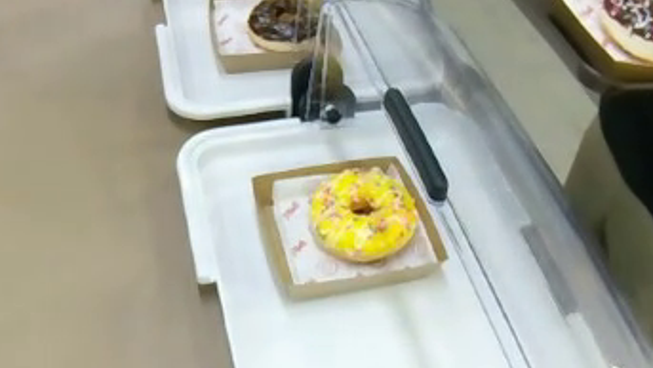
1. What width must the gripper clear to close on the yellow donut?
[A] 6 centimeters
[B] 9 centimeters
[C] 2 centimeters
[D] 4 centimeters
B
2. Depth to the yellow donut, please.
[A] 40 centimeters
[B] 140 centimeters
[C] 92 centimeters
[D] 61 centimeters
D
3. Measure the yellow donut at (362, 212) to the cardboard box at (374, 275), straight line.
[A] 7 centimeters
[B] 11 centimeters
A
